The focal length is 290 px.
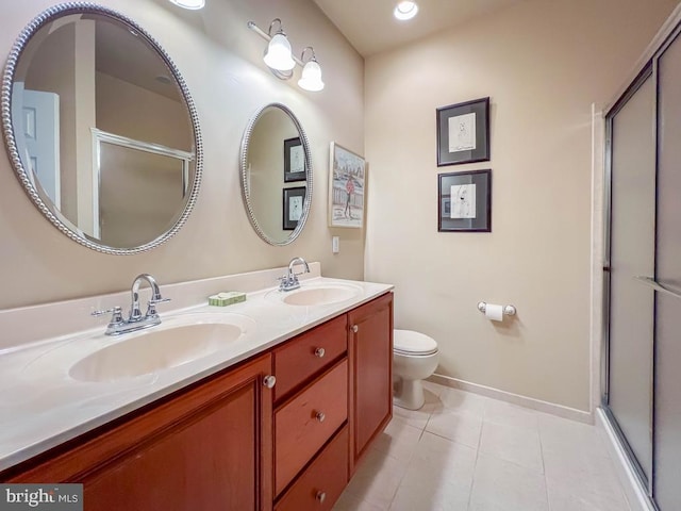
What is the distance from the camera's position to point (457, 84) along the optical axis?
2.02 metres

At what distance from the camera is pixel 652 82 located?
114 centimetres

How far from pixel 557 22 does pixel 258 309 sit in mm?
2360

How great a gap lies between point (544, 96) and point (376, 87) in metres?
1.20

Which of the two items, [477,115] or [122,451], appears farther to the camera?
[477,115]

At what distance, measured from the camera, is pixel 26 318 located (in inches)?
30.2

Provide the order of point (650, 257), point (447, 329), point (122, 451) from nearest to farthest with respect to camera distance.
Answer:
point (122, 451) < point (650, 257) < point (447, 329)

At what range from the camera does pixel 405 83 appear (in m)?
2.22

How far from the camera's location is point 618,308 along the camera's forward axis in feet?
4.90

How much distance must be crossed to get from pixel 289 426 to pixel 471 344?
1.61m

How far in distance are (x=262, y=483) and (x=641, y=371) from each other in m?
1.59

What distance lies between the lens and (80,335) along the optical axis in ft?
2.77

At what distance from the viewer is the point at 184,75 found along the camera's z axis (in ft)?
3.79

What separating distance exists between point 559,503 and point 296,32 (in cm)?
271

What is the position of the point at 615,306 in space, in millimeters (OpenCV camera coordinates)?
(1470, 270, 1533)

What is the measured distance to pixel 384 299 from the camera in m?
1.49

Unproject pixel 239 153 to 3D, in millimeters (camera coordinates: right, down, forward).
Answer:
(-482, -488, 1377)

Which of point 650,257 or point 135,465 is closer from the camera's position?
point 135,465

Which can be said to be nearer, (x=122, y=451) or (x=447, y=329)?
(x=122, y=451)

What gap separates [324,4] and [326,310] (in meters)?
1.97

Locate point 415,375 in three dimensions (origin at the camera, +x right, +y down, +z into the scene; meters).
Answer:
(0.47, 0.75, 1.80)

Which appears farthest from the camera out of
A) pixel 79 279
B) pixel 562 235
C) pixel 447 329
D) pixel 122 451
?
pixel 447 329

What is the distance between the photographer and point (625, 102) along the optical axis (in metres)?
1.41
